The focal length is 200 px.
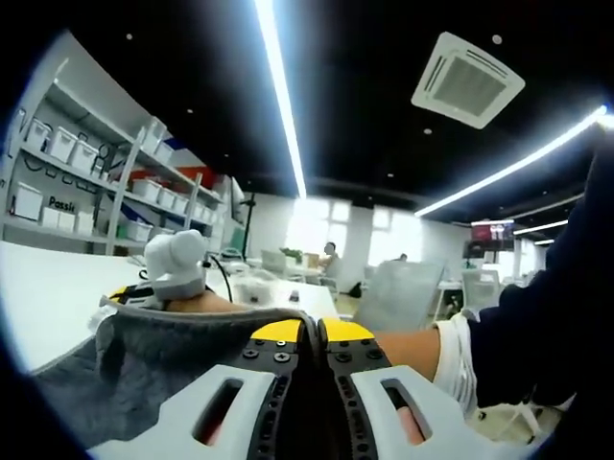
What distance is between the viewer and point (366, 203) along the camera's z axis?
219.58 inches

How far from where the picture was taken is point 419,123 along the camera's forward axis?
213.6 cm

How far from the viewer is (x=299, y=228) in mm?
5507

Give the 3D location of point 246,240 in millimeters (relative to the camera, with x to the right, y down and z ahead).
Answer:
(-620, 104, 1867)

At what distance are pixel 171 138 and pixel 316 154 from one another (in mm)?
2722

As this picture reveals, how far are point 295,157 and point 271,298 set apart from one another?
3040mm

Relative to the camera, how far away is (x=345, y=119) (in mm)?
2480

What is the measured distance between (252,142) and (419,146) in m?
2.771

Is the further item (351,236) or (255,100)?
(351,236)

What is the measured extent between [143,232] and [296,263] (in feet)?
8.370

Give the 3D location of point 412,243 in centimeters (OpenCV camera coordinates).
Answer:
(286.7, 42.3, 530.5)

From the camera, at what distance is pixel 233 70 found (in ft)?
5.405

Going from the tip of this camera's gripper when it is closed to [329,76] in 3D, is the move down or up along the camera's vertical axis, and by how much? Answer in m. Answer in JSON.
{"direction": "up", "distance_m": 1.715}

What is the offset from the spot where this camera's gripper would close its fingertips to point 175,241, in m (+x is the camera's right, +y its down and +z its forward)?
(-0.132, -0.038, 0.044)

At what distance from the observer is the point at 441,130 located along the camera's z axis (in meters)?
2.103

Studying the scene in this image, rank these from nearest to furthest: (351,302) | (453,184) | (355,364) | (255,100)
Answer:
1. (355,364)
2. (255,100)
3. (453,184)
4. (351,302)

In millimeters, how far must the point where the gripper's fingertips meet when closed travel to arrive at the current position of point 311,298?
932

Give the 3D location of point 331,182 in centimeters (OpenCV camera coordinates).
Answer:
(46.7, -108.4, 465.3)

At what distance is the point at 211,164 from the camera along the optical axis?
4143 millimetres

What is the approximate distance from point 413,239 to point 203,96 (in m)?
5.849

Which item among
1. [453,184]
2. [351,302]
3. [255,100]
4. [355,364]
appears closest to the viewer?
[355,364]

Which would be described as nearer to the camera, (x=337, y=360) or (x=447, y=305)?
(x=337, y=360)

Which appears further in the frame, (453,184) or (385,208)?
(385,208)

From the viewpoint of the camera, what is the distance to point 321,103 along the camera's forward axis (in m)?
2.231

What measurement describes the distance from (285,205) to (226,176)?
181.5 centimetres

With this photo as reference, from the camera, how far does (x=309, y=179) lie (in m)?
4.647

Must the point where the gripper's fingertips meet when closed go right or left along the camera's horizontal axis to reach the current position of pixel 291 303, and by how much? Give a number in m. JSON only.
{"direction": "left", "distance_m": 0.085}
